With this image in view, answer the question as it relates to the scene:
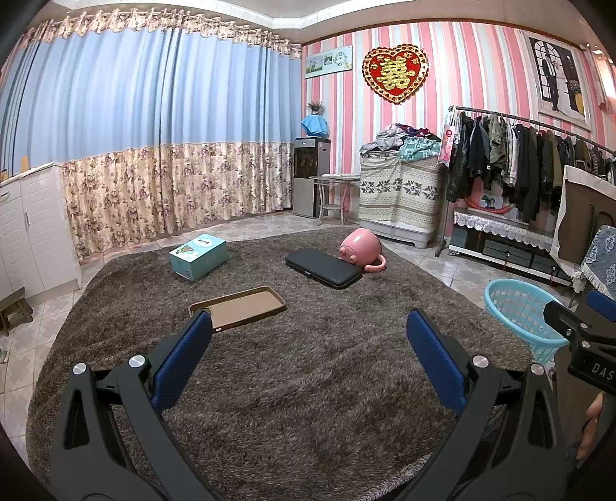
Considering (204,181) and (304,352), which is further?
(204,181)

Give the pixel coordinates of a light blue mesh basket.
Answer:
[519,316]

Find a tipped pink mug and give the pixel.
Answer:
(362, 249)

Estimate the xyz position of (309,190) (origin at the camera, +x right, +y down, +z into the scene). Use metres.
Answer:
(0.026, -0.679, 2.946)

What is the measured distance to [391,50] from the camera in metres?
1.963

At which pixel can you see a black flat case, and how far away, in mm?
[323,266], 469 mm

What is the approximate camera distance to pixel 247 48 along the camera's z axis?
2.134m

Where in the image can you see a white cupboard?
[30,227]

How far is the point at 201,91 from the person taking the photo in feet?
6.461

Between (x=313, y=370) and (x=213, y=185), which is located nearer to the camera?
(x=313, y=370)

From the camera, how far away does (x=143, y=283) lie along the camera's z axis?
15.19 inches

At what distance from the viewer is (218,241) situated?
487mm

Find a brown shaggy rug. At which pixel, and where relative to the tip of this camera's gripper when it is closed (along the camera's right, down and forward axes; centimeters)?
[288, 366], offset (-2.1, 10.6, 12.0)

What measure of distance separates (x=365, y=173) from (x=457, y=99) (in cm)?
133.5

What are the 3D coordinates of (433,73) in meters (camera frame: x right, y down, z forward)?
(1.350, -1.833, 1.786)

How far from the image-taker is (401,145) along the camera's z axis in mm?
1937

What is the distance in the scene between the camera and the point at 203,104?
6.726 ft

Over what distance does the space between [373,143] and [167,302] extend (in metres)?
2.174

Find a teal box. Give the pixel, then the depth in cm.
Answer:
(198, 255), 42.8 cm

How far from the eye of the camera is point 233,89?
223.1 centimetres

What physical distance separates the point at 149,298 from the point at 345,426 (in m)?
0.371

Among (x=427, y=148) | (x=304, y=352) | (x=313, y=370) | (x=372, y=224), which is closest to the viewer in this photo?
(x=313, y=370)

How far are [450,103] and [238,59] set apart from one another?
8.010ft
